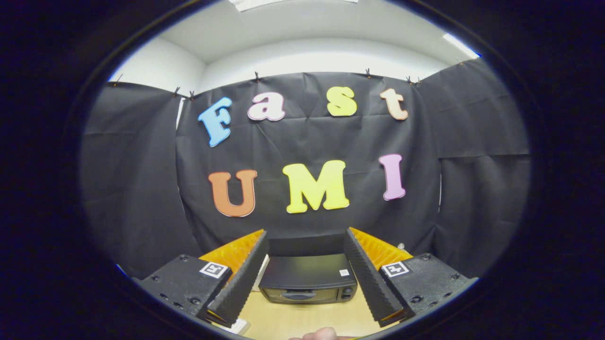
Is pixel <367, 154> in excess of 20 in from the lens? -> yep
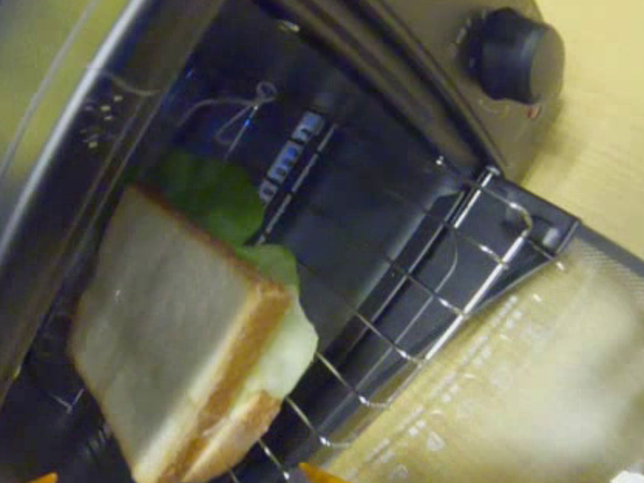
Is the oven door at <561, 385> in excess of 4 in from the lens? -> yep
